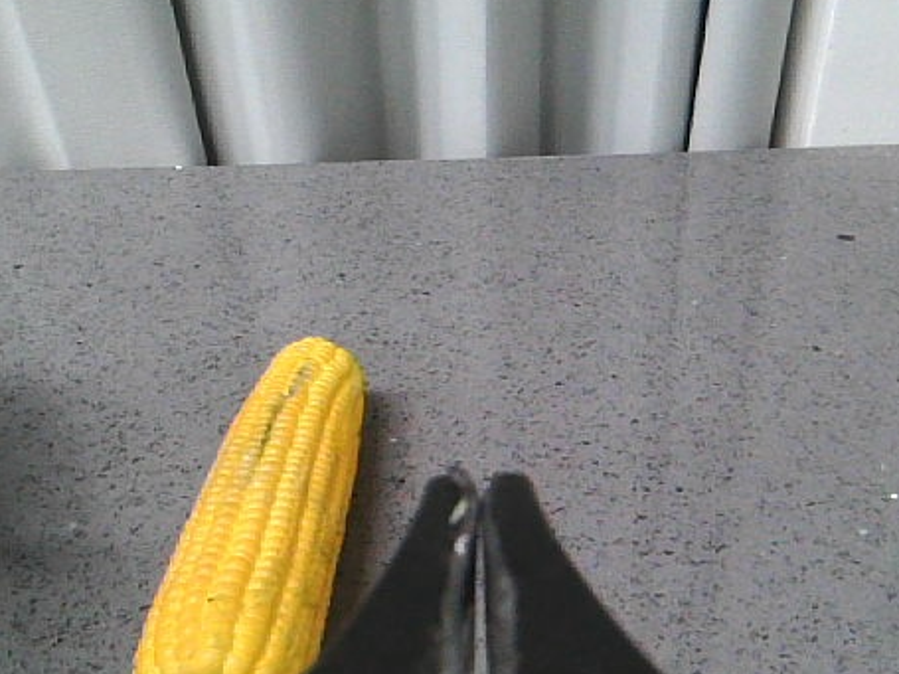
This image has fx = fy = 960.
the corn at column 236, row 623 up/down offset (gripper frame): down by 10.8 cm
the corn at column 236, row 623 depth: 26.3 cm
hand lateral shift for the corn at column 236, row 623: left by 6.4 cm
